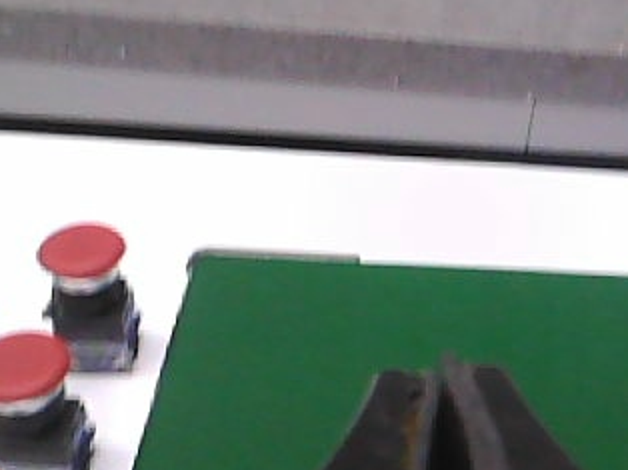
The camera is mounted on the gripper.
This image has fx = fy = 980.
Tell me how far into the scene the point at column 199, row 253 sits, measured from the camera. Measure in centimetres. 46.8
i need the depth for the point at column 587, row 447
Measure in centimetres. 37.9
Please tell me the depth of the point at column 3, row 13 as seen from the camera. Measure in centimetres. 60.5
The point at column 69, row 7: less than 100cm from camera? Yes.
